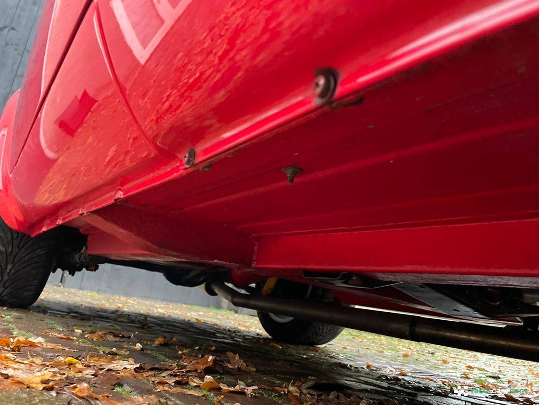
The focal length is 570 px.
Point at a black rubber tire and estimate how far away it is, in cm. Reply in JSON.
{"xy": [299, 331], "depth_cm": 228.2}
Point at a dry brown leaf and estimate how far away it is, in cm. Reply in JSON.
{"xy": [35, 381], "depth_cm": 94.4}
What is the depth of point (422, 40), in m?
0.595
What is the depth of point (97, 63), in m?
0.927
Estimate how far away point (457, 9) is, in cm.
57.7
